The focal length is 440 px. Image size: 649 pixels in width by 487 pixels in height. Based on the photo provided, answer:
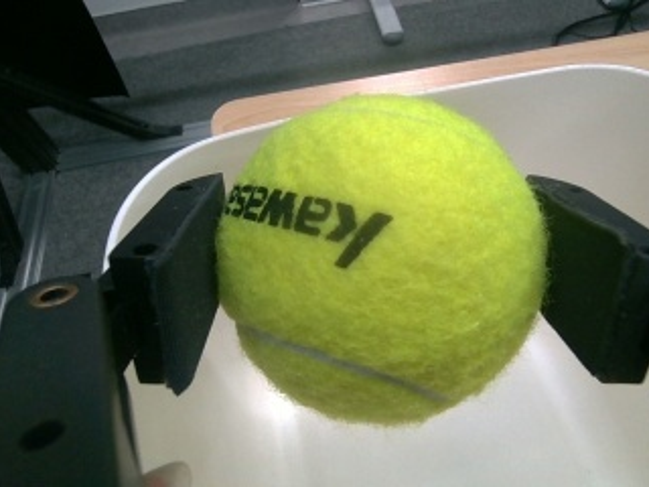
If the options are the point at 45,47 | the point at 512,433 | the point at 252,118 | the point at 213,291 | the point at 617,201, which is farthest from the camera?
the point at 45,47

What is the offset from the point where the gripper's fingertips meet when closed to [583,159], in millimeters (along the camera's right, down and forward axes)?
(89, -28, 56)

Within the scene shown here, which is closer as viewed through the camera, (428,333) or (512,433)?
(428,333)

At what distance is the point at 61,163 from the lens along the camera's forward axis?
1.27 metres

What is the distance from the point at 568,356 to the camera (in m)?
0.22

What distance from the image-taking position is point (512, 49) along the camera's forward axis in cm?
137.7

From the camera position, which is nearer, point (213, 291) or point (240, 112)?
point (213, 291)

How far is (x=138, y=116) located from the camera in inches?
52.30

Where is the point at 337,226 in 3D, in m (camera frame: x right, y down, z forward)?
(0.002, -0.003, 0.079)

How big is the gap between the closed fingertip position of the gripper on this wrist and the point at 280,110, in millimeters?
292

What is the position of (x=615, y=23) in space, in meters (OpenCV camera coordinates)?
(0.967, -0.731, 1.406)

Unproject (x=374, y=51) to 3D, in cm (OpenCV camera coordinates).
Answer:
(16.1, -61.9, 141.2)

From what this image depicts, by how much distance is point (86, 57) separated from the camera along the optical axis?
1.07 m

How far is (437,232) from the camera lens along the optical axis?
7.5cm

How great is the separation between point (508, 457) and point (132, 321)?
199mm

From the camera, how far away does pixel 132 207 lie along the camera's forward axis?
0.420ft

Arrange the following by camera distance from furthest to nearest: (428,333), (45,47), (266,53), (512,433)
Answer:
1. (266,53)
2. (45,47)
3. (512,433)
4. (428,333)

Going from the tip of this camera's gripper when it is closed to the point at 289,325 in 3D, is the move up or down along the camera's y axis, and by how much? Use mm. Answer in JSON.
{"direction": "down", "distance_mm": 20}

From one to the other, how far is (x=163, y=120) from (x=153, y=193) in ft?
4.28

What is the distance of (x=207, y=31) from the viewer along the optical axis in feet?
4.97

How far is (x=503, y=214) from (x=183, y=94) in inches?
56.74

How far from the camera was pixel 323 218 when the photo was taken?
0.264 feet

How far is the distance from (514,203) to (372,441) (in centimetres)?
17.0

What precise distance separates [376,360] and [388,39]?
59.20 inches

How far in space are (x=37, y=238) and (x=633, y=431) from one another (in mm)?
1278

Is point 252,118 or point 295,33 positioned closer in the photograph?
point 252,118

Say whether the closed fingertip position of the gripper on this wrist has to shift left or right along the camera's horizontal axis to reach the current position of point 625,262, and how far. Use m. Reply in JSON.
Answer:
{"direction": "right", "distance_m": 0.042}
